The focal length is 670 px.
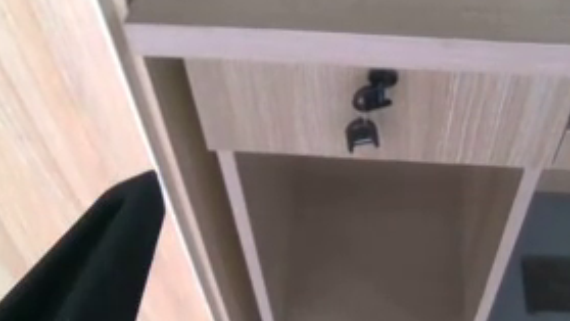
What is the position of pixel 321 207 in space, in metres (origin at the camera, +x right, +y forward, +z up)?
(0.056, 1.035, -0.073)

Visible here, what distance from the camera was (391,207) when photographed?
3.380ft

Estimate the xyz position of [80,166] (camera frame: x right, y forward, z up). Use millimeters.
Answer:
(-164, 565, -6)

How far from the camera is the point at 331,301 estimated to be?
3.064 ft

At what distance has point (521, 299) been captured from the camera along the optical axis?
1045 millimetres

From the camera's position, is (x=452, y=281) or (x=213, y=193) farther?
(x=452, y=281)

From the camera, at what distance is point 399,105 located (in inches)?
19.27

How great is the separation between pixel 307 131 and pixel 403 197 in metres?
0.55

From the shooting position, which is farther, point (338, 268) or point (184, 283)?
point (338, 268)

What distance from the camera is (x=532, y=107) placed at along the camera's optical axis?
47.9 centimetres

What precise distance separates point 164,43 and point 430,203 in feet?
2.18

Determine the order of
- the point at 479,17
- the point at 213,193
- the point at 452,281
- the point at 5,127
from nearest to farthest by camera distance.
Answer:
the point at 479,17, the point at 5,127, the point at 213,193, the point at 452,281

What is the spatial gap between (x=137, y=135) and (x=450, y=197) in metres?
0.63

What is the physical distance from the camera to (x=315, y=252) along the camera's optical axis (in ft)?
3.23

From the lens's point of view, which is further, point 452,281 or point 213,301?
point 452,281

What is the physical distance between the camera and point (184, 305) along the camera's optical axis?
74.9cm

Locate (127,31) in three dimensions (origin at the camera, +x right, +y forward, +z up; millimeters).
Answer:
(-99, 451, 81)

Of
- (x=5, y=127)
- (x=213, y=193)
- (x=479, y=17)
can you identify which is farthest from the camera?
(x=213, y=193)

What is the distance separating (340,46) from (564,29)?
0.14 m

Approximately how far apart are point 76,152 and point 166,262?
172 mm

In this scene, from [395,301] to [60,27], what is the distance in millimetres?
626

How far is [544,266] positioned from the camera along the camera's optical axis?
3.514 ft

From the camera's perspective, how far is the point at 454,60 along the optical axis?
1.419 ft
